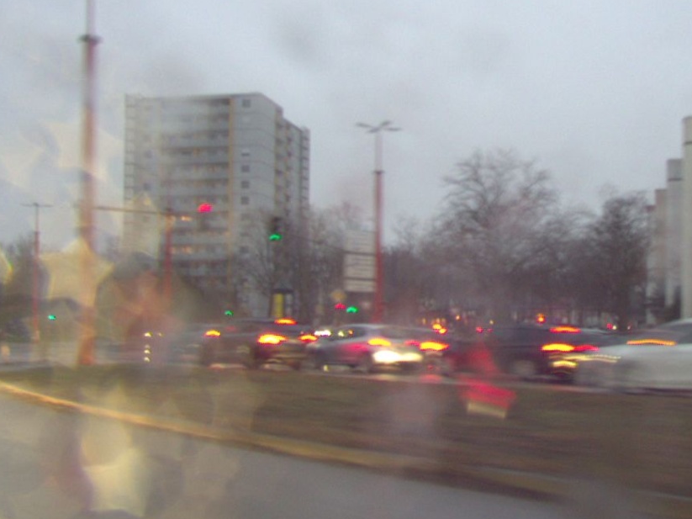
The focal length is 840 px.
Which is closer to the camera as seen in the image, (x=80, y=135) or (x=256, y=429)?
(x=256, y=429)

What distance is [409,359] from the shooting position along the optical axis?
84.3 feet

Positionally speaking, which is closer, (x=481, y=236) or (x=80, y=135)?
(x=80, y=135)

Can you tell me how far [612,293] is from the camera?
56075 millimetres

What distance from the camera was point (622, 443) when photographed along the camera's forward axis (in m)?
9.25

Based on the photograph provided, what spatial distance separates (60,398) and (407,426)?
25.0 ft

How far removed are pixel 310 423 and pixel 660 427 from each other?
15.3ft

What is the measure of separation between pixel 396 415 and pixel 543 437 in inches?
125

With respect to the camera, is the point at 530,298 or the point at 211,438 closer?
the point at 211,438

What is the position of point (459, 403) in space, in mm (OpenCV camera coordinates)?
(1992, 2428, 14401)

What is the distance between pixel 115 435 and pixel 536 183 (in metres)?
58.8

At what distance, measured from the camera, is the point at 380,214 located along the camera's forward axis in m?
46.9

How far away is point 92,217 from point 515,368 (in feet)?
46.9

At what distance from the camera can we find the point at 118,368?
25751mm

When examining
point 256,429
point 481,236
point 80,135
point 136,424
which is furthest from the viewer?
point 481,236

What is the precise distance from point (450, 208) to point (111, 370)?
1836 inches

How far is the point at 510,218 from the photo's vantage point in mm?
66350

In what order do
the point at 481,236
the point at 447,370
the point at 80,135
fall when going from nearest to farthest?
the point at 447,370 → the point at 80,135 → the point at 481,236

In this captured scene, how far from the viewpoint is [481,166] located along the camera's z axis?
68.9m

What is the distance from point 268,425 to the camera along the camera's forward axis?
10.8 m

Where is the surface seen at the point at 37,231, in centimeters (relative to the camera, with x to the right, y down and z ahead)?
(-2810, -241, 8278)

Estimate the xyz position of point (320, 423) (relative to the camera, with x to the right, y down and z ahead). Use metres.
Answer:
(-0.31, 2.10, 11.12)

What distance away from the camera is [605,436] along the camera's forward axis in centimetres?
989
